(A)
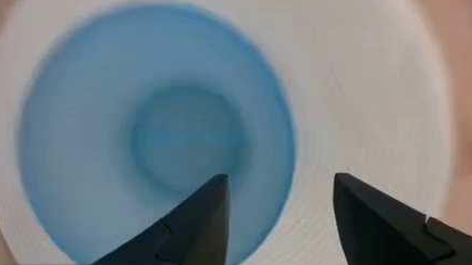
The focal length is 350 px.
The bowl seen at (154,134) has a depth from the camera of 286 mm.
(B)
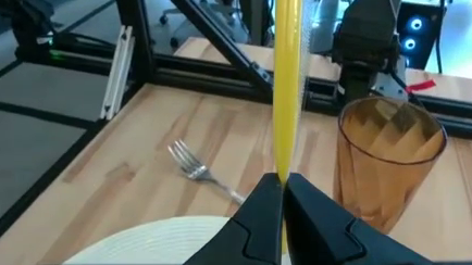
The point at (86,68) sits 675 mm from the camera.
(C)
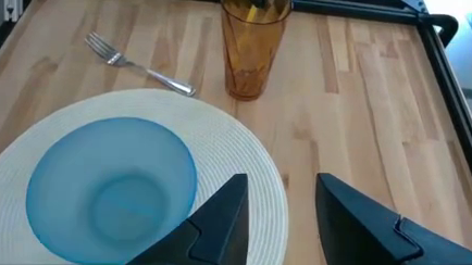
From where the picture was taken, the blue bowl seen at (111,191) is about 445 mm away.
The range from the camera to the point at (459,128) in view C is 533 mm.
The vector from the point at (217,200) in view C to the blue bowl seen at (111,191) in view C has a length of 391 mm.
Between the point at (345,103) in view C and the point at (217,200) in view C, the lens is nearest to the point at (217,200) in view C.
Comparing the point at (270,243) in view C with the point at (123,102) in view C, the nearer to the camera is the point at (270,243) in view C.
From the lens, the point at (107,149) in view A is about 275 mm away.
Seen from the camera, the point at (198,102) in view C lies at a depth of 532 mm.
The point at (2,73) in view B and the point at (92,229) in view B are 2312 mm apart.
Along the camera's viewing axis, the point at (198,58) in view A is 251 mm out.
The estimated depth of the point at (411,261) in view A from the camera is 68 mm.
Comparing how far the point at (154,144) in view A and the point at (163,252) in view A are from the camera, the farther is the point at (154,144) in view A.
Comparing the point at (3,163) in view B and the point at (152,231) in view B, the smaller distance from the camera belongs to the point at (152,231) in view B.
